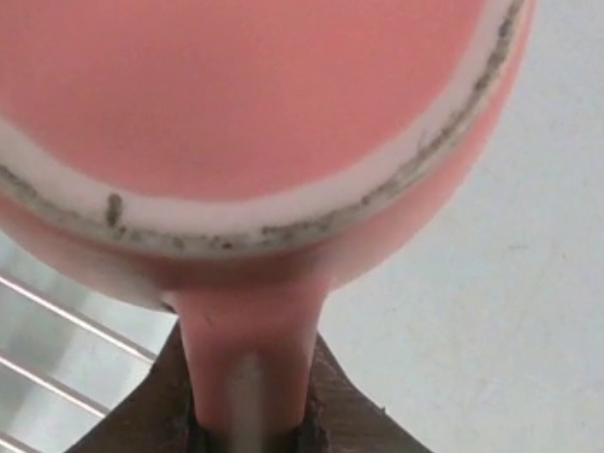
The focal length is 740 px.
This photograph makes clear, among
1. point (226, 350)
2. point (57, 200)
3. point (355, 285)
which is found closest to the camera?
point (57, 200)

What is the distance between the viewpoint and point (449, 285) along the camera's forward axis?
307 mm

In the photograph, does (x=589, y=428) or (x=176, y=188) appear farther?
(x=589, y=428)

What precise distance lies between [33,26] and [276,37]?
2.0 centimetres

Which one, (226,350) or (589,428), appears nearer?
(226,350)

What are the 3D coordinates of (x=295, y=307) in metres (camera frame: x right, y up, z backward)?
(-0.001, -0.009, -0.078)

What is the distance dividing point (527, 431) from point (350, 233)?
0.279 meters

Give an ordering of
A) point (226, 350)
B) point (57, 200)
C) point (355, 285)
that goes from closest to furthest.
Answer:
point (57, 200) → point (226, 350) → point (355, 285)

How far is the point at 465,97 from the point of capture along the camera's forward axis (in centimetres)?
6.4

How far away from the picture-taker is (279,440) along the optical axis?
0.315 ft

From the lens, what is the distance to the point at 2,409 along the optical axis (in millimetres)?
278

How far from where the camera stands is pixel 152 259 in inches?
2.48

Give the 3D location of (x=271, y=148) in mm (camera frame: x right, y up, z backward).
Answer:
(-3, 6, -62)

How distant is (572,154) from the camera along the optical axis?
0.315 meters

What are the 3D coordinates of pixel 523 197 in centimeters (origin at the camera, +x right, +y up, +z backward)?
(9.2, 1.2, -31.1)

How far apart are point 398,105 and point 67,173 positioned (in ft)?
0.092

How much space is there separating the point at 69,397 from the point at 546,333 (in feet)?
0.645

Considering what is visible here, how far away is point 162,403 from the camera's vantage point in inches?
3.80

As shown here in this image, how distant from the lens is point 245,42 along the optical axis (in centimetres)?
6.2

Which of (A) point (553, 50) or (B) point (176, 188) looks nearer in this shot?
(B) point (176, 188)

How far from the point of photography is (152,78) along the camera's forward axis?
61 millimetres

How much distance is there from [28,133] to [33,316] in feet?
0.780

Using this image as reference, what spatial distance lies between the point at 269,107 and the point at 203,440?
4.3cm
